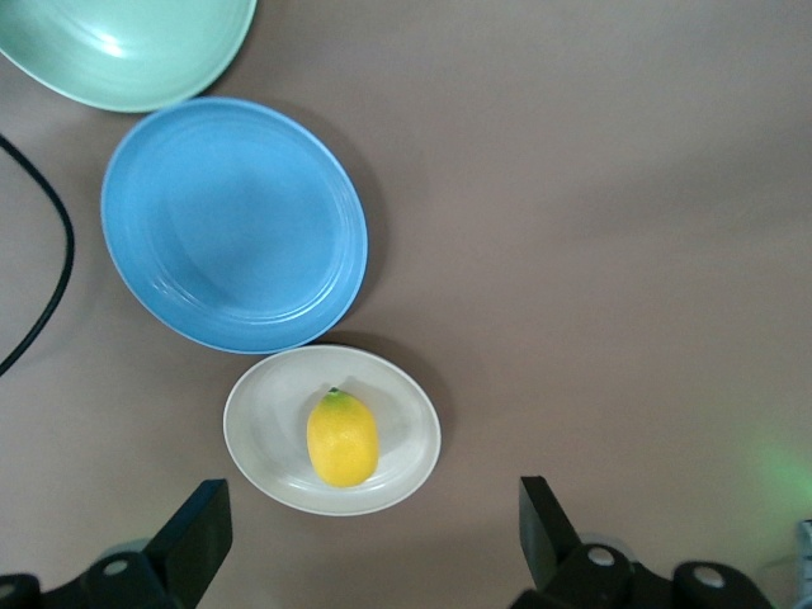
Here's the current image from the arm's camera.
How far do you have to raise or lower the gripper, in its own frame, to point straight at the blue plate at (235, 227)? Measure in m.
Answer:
0.095 meters up.
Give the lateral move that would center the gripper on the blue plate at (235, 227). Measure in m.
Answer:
0.121 meters to the left.
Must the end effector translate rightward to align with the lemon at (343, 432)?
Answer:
Nope.
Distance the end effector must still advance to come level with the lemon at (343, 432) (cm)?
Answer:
23.2 centimeters.
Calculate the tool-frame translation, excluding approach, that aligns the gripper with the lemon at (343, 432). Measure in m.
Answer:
0.041 meters to the left, 0.070 meters down.
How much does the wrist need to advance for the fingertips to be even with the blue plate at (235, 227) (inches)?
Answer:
9.0 inches.
